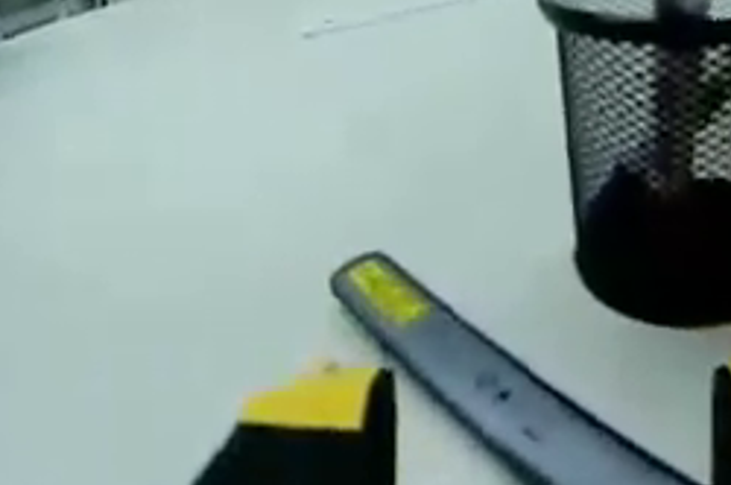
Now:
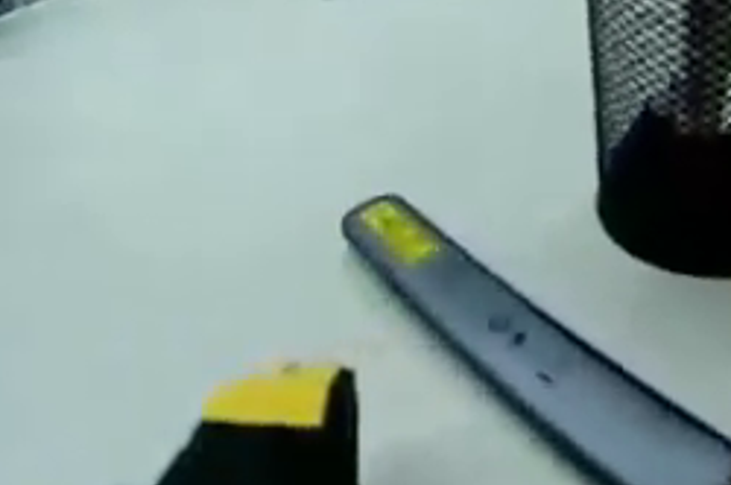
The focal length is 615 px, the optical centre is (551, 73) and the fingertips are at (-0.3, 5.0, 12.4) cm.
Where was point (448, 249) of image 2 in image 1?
[436, 309]
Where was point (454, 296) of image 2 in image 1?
[443, 355]
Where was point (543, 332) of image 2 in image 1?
[529, 389]
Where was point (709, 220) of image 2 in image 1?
[682, 275]
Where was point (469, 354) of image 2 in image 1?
[459, 411]
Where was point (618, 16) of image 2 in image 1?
[589, 88]
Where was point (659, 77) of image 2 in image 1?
[630, 136]
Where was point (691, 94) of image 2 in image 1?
[661, 152]
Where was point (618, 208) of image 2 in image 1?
[595, 263]
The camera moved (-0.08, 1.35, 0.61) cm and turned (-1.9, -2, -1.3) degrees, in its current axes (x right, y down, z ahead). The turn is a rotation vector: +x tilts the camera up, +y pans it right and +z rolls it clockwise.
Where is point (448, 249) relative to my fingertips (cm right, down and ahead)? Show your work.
Match in image 1: (436, 309)
Lens distortion: too large to triangulate
Estimated depth ≈ 17.0 cm
Right of the camera ≈ -2.9 cm
Down from the camera ≈ 5.1 cm
Offset = (right, down, depth) - fingertips = (-2.9, 5.1, 17.0) - (-0.3, 5.0, 12.4) = (-2.6, 0.1, 4.6) cm
Is that point where the fingertips would close? no
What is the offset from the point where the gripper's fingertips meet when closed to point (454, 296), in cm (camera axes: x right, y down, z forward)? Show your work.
Match in image 1: (443, 355)
Lens distortion: too large to triangulate
Estimated depth ≈ 15.2 cm
Right of the camera ≈ -2.5 cm
Down from the camera ≈ 5.8 cm
Offset = (right, down, depth) - fingertips = (-2.5, 5.8, 15.2) - (-0.3, 5.0, 12.4) = (-2.2, 0.8, 2.8) cm
Is that point where the fingertips would close? no
